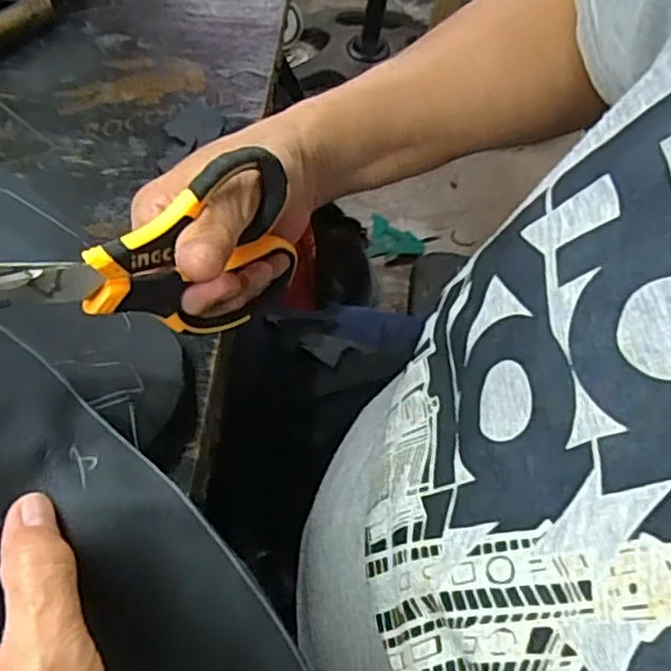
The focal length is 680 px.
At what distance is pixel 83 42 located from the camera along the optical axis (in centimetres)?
49.9

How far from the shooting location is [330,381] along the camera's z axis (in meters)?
0.466

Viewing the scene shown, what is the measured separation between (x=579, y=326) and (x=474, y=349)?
51 millimetres

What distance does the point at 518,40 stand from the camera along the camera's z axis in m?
0.359

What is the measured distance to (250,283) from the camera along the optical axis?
31.4cm

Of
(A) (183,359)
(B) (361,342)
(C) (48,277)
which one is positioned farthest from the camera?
(B) (361,342)

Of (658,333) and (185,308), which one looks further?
(185,308)

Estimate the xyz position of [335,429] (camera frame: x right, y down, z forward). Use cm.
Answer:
(-0.4, 6.5, 47.9)

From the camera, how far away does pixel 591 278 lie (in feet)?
0.737

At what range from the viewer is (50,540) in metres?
0.198

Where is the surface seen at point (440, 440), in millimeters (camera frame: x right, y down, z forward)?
(38, 41, 279)

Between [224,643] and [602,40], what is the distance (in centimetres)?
31.6

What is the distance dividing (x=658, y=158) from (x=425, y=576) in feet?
0.499

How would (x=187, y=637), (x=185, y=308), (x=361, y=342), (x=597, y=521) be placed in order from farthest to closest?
1. (x=361, y=342)
2. (x=185, y=308)
3. (x=187, y=637)
4. (x=597, y=521)

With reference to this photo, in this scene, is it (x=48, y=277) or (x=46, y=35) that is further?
(x=46, y=35)

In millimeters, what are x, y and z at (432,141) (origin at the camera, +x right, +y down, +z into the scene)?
(47, -101, 368)

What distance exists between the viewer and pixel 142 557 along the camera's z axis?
0.223 m

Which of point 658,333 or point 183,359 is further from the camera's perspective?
point 183,359

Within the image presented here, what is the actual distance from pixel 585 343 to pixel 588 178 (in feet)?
0.193

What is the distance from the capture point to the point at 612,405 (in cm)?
21.2

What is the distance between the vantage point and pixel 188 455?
1.103 ft

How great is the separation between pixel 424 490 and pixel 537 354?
0.074m

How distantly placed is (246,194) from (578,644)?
7.76 inches
